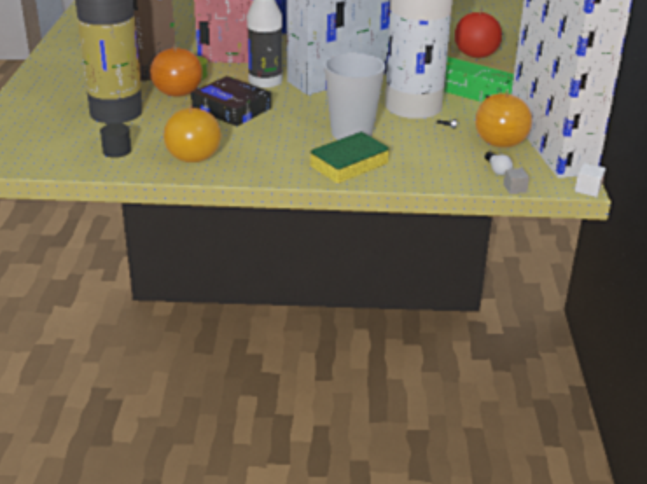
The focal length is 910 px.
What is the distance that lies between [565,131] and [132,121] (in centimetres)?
61.4

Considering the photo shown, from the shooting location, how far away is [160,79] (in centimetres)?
134.9

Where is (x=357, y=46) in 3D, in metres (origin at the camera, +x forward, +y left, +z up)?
(1.409, -0.053, 0.308)

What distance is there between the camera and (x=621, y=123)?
6.182ft

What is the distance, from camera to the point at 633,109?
1802 mm

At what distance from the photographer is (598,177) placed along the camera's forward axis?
3.786ft

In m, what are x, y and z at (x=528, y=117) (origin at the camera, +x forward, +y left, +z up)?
(1.238, -0.285, 0.172)

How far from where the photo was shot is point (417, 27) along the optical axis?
1.263 metres

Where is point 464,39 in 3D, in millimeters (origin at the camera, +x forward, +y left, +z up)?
(1499, -237, 341)

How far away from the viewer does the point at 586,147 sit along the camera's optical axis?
118.7 centimetres

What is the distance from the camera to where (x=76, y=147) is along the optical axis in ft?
4.112

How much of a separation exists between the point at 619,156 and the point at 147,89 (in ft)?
3.369

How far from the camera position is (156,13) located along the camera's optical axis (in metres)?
1.376

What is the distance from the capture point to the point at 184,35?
158.9 centimetres
